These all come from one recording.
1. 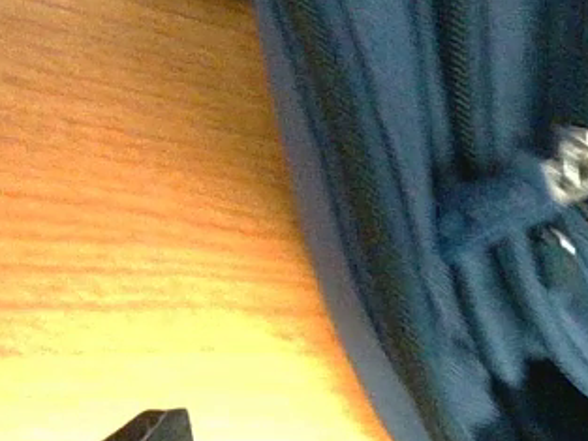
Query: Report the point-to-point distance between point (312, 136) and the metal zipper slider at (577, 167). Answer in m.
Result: Approx. 0.053 m.
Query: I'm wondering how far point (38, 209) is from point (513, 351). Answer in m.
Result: Approx. 0.105 m.
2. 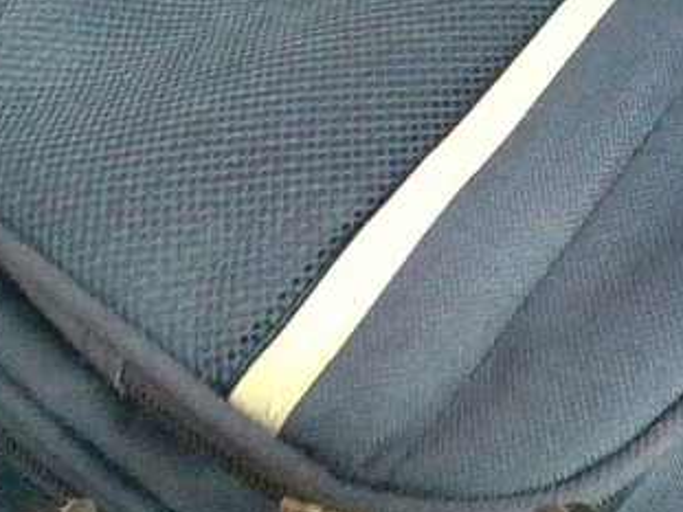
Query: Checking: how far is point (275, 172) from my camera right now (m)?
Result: Approx. 0.143 m.
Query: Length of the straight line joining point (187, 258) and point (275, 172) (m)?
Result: Approx. 0.021 m.
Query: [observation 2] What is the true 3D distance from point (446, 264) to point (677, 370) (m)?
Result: Approx. 0.039 m.
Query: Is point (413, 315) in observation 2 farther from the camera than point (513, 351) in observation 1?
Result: Nope.
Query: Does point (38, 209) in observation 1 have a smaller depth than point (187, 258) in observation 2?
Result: Nope.
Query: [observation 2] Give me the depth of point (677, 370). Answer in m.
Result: Approx. 0.134 m.
